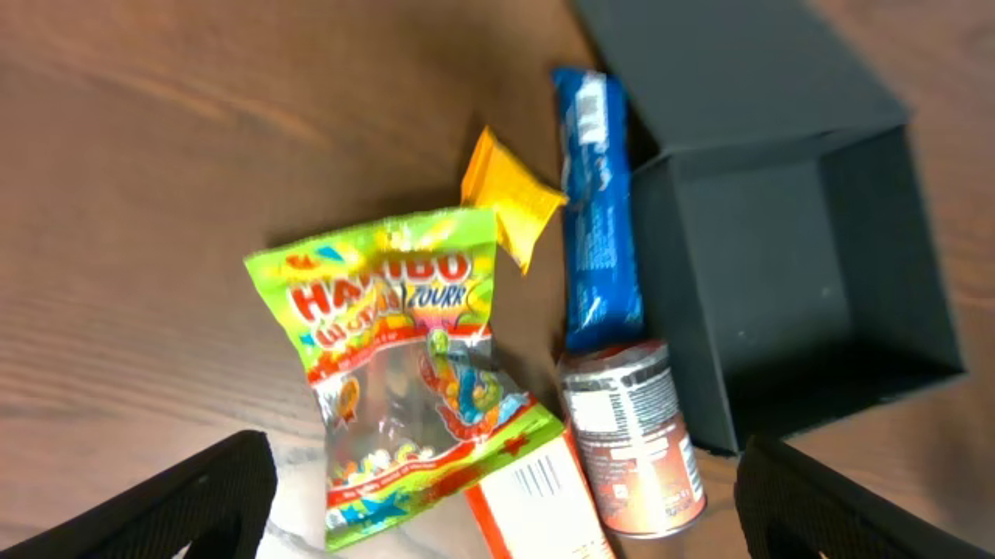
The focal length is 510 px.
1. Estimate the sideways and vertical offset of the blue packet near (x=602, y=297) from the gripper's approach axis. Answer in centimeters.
6 cm to the right; 8 cm down
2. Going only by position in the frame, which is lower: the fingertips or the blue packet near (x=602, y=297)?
The fingertips
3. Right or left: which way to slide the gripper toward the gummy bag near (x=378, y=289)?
Left
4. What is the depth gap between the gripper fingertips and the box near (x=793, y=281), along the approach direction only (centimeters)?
29 cm
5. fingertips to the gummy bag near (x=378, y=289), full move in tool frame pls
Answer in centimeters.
7 cm to the left; 6 cm down; 18 cm forward
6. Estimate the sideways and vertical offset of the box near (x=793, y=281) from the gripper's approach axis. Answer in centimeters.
23 cm to the right; 10 cm down
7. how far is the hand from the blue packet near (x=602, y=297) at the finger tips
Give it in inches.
9 in
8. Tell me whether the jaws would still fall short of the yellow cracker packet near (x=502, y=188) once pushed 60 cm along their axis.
Nope
